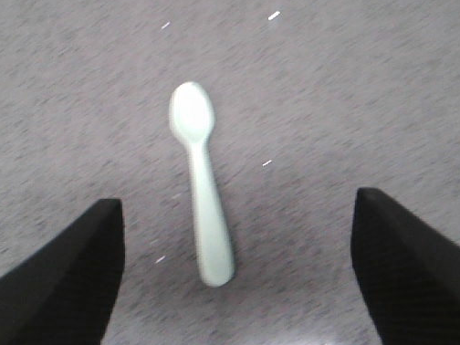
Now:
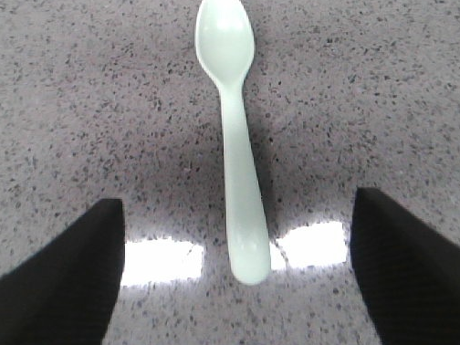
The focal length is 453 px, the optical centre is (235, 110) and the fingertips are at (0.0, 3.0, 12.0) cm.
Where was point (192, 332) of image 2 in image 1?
[175, 327]
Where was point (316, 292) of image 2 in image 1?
[269, 290]
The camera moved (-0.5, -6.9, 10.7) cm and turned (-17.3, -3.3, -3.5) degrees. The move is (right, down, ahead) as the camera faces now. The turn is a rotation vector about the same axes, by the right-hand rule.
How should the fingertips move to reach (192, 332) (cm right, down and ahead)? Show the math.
Match in image 1: (175, 327)
Lens distortion: small
Without the rotation = (175, 327) rotated by (17.3, 3.3, 3.5) degrees = (198, 172)
Shift in y = 172 - 332 = -160 px
Pixels from centre = 172 - 110 = 62 px
Depth = (focal length * move down - pixels from centre * move ahead) / shift = (453 * (-6.9) - 62 * 10.7) / (-160) = (-3125.7 - 663.4) / (-160) = -3789.1 / (-160) = 23.7 cm
Right of the camera = (x - centre x) * depth / focal length = (192 - 235) * 23.7 / 453 = -2.2 cm
Down from the camera = (y - centre y) * depth / focal length = (332 - 110) * 23.7 / 453 = 11.6 cm
From the fingertips = (right, down, depth) - fingertips = (-2.2, 11.6, 23.7) - (0.0, 3.0, 12.0) = (-2.2, 8.6, 11.7) cm
Between the fingers? no
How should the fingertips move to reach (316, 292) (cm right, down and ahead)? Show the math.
Match in image 1: (269, 290)
Lens distortion: small
Without the rotation = (269, 290) rotated by (17.3, 3.3, 3.5) degrees = (286, 148)
Shift in y = 148 - 292 = -144 px
Pixels from centre = 148 - 110 = 38 px
Depth = (focal length * move down - pixels from centre * move ahead) / shift = (453 * (-6.9) - 38 * 10.7) / (-144) = (-3125.7 - 406.6) / (-144) = -3532.3 / (-144) = 24.5 cm
Right of the camera = (x - centre x) * depth / focal length = (316 - 235) * 24.5 / 453 = 4.4 cm
Down from the camera = (y - centre y) * depth / focal length = (292 - 110) * 24.5 / 453 = 9.8 cm
From the fingertips = (right, down, depth) - fingertips = (4.4, 9.8, 24.5) - (0.0, 3.0, 12.0) = (4.4, 6.8, 12.5) cm
Between the fingers? no
